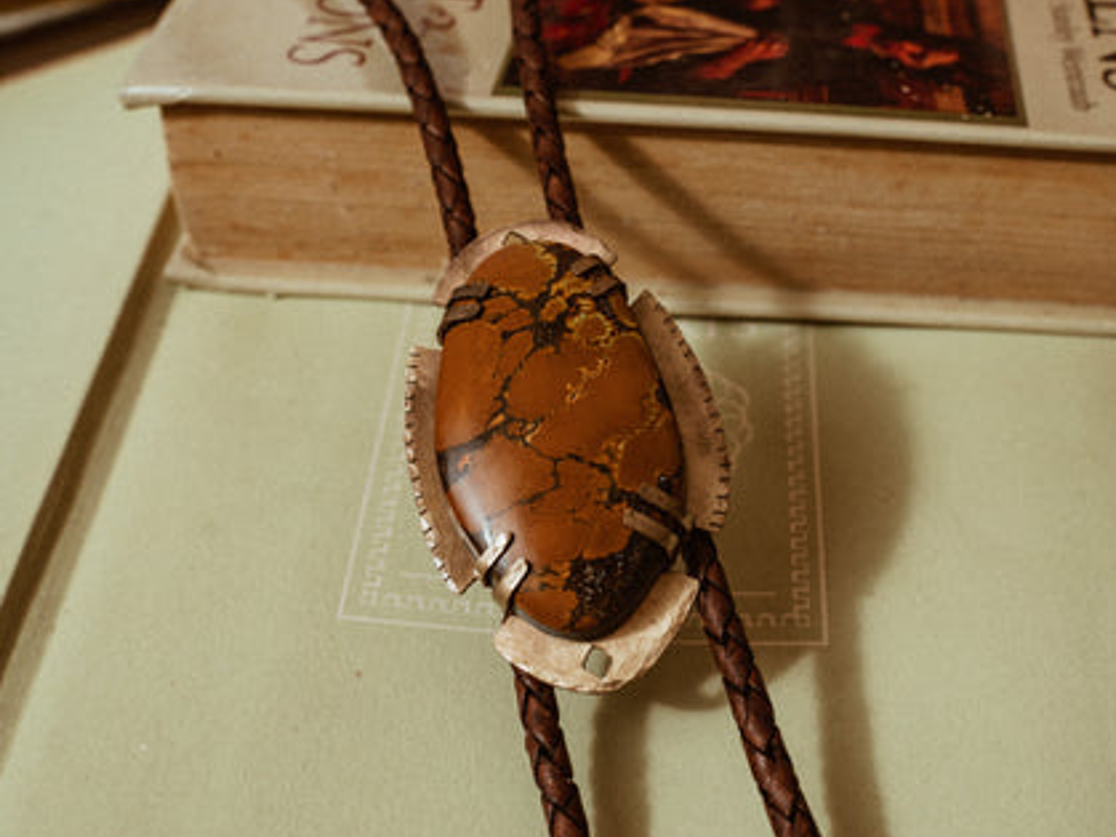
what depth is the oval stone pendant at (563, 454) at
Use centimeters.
approx. 23.5 centimeters
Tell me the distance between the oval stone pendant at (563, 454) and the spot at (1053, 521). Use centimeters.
approx. 8.7 centimeters
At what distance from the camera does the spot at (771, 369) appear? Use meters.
approx. 0.294 meters
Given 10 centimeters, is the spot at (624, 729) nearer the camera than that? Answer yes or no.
no
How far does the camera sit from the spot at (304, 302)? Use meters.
approx. 0.305 meters
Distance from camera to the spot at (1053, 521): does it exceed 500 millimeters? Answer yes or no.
no
